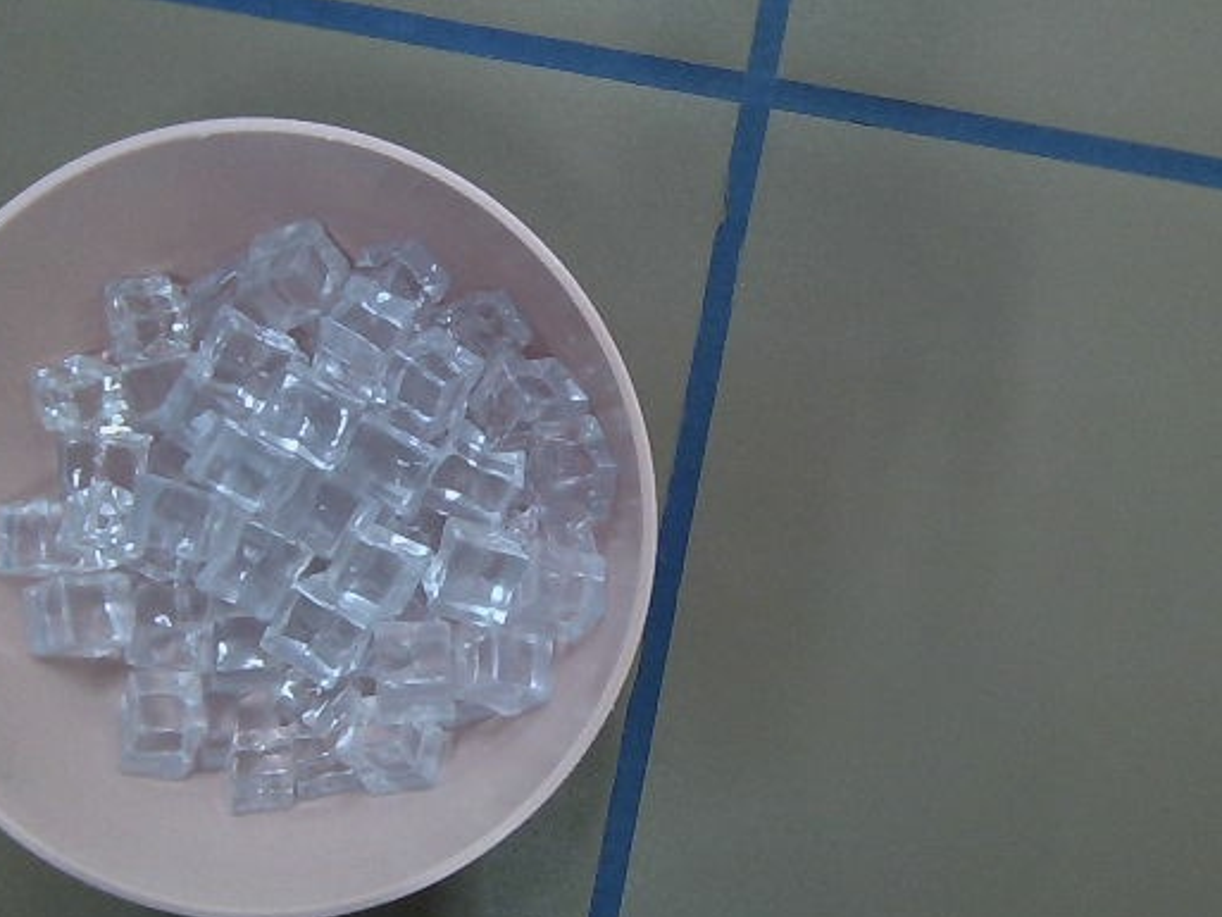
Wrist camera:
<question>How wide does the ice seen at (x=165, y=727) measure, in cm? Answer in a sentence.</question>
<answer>The ice seen at (x=165, y=727) is approximately 2.4 cm in width.</answer>
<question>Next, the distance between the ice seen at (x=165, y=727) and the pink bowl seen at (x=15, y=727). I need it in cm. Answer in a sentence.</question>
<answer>From the ice seen at (x=165, y=727) to the pink bowl seen at (x=15, y=727) it is 3.9 cm.</answer>
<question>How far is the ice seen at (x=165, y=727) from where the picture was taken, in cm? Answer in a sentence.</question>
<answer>The ice seen at (x=165, y=727) lies at roughly 32.4 cm from the camera.</answer>
